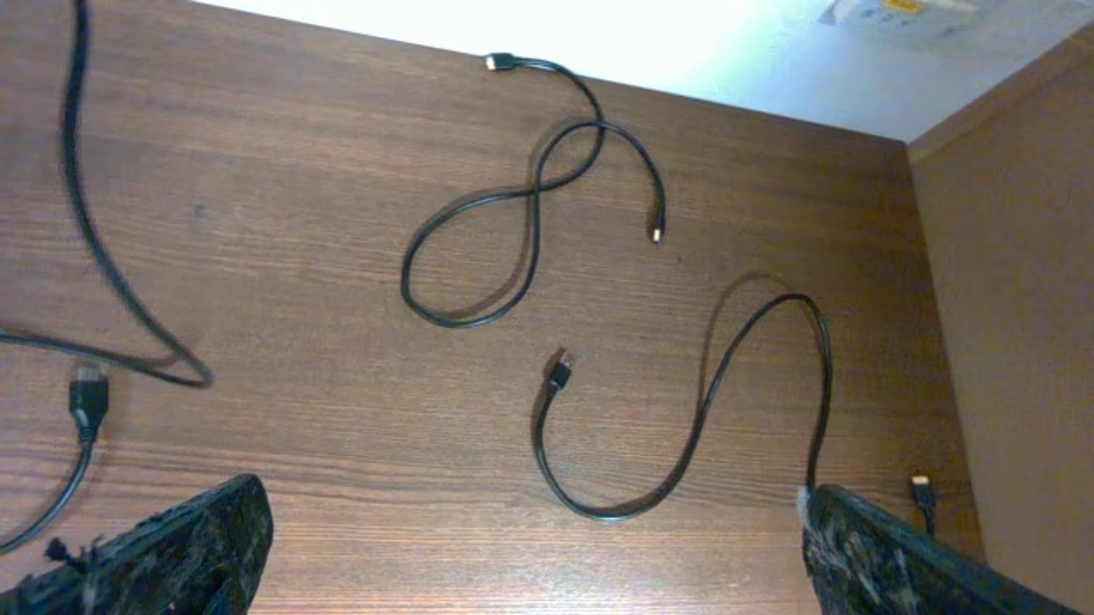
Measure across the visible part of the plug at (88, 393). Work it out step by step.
Physical span ≈ 5.4 cm
Endpoints: (88, 366), (88, 443)
Apparent span = 443 - 366 = 77 px
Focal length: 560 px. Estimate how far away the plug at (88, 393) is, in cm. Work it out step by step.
Depth = focal length × physical span / apparent span = 560 × 5.4 / 77 = 39.3 cm
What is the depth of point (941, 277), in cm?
61.8
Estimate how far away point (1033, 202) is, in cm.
54.3
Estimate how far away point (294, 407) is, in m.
0.417
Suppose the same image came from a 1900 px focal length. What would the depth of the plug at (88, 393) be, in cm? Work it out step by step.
Depth = focal length × physical span / apparent span = 1900 × 5.4 / 77 = 133.2 cm
